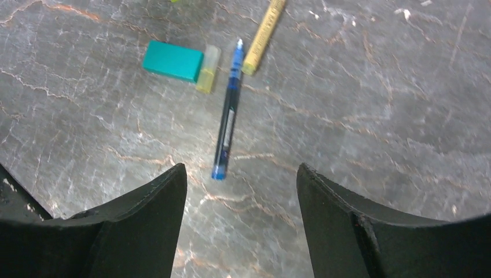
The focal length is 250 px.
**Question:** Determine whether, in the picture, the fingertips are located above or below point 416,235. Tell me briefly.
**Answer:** The fingertips appear above point 416,235 in the picture.

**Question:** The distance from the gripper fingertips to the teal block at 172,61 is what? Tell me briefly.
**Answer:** Looks like 12.0 centimeters.

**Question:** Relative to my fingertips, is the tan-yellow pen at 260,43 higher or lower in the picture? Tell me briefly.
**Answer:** The tan-yellow pen at 260,43 is higher in the picture.

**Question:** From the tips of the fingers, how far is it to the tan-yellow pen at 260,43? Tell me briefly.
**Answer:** 11.3 centimeters.

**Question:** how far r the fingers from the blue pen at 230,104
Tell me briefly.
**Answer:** Estimated at 7.6 centimeters.

